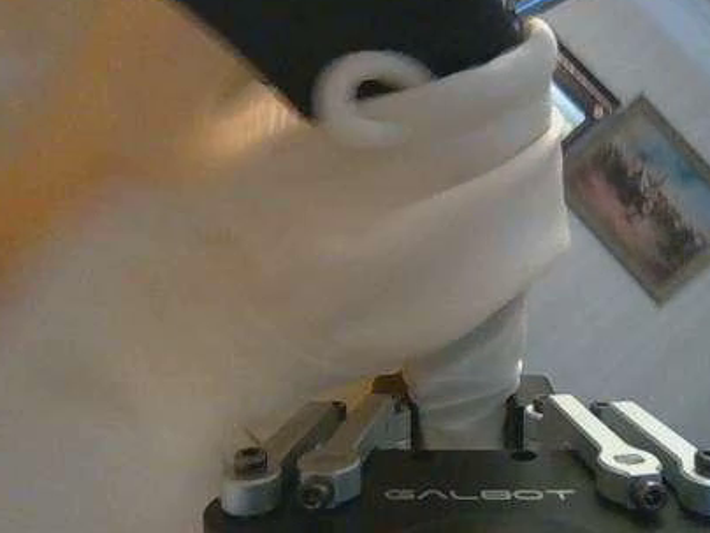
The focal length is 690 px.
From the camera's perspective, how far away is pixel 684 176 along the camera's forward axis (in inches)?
122.96

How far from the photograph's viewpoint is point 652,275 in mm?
3184

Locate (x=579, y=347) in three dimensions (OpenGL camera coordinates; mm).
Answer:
(1089, -394, -3282)

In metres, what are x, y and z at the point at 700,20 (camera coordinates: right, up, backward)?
(1.640, 1.171, -3.071)

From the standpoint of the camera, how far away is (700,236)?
3126mm

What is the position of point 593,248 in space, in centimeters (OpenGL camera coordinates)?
(115.2, 8.4, -324.1)

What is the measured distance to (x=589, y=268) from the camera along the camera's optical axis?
3.249m

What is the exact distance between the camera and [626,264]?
320.7 centimetres

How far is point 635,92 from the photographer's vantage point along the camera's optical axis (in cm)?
315.4

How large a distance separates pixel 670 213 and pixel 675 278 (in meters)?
0.313

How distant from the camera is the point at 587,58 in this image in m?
3.192

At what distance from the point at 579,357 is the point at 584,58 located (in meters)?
1.452

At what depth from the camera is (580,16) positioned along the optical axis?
318.7 cm

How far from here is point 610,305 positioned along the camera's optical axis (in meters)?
3.238
